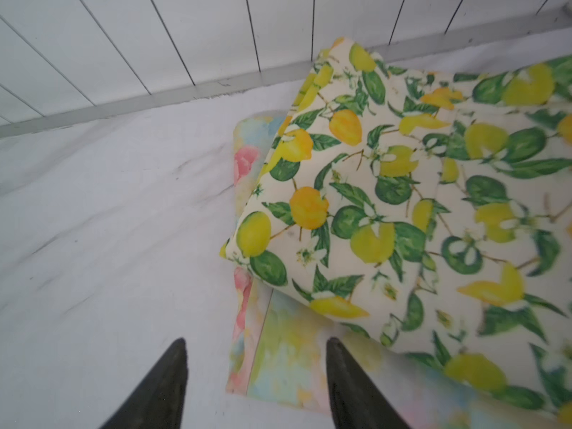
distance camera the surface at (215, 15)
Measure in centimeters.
Around 21.0 centimeters
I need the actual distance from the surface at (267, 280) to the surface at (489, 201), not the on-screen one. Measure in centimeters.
Around 13.2 centimeters
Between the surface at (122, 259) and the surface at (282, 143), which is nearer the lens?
The surface at (282, 143)
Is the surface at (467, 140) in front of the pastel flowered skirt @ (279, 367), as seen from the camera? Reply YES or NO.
NO
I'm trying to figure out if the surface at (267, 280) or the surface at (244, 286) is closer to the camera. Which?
The surface at (267, 280)
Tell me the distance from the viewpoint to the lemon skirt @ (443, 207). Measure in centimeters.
Around 14.8 centimeters
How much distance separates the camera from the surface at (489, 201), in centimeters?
Around 15.1 centimeters
